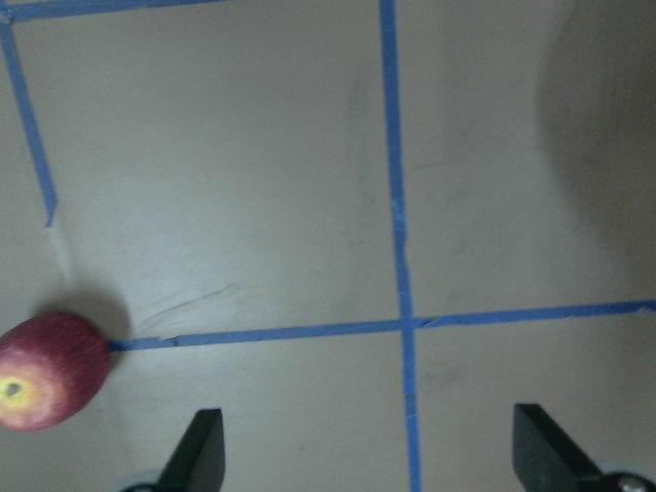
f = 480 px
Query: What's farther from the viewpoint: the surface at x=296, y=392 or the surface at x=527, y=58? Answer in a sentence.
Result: As for the surface at x=296, y=392 and the surface at x=527, y=58, the farther away is the surface at x=296, y=392.
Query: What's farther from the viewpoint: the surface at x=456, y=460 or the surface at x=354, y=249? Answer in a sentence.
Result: As for the surface at x=456, y=460 and the surface at x=354, y=249, the farther away is the surface at x=456, y=460.
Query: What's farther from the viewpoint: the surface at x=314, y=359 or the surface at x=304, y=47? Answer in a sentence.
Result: As for the surface at x=314, y=359 and the surface at x=304, y=47, the farther away is the surface at x=314, y=359.
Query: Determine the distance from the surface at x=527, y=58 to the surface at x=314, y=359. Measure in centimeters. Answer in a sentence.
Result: In the real scene, the surface at x=527, y=58 and the surface at x=314, y=359 are separated by 25.6 cm, point to point.
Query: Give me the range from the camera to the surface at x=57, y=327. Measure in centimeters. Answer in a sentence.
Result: From the look of it, the surface at x=57, y=327 is 33.0 cm from the camera.
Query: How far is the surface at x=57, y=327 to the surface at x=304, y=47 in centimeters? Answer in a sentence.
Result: distance from the surface at x=57, y=327 to the surface at x=304, y=47 is roughly 25.2 cm
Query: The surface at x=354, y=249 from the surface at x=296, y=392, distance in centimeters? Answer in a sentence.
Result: A string stretched from the surface at x=354, y=249 to the surface at x=296, y=392 would measure 12.8 cm.
